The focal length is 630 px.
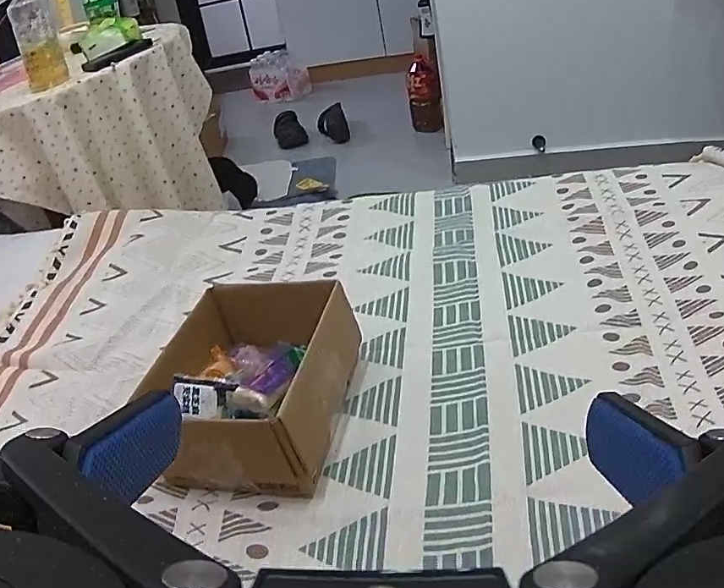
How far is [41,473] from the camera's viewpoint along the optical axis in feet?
0.251

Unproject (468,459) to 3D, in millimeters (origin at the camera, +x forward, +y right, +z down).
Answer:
(535, 92, 146)

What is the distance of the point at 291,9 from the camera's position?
2.865 meters

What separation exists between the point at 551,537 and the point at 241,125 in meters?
2.586

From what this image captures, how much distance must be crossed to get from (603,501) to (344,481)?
0.221 meters

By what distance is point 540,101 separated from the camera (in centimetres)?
180.2

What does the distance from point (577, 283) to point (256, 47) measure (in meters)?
3.260

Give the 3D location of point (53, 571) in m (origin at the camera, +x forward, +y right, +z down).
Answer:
(0.055, -0.032, 0.029)

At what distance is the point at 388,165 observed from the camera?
2156mm

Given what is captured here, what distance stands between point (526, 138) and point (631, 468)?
75.07 inches

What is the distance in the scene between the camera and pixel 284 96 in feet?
9.381

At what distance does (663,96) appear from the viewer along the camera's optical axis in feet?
5.624

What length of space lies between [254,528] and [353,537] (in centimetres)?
8.6

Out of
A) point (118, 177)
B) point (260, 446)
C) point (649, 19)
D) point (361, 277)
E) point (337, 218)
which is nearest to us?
point (260, 446)

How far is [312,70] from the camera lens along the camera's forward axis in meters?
3.021

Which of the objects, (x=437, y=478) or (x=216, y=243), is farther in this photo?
(x=216, y=243)

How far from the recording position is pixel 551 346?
63.8 centimetres

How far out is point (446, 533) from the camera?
477mm

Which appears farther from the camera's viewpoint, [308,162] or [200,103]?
[308,162]

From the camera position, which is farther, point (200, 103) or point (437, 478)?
point (200, 103)

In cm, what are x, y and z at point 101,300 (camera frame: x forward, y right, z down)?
(89.4, -39.1, 1.5)

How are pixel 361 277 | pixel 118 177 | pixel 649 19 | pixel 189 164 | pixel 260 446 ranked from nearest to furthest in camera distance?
pixel 260 446
pixel 361 277
pixel 118 177
pixel 189 164
pixel 649 19

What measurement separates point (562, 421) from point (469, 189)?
48.6cm
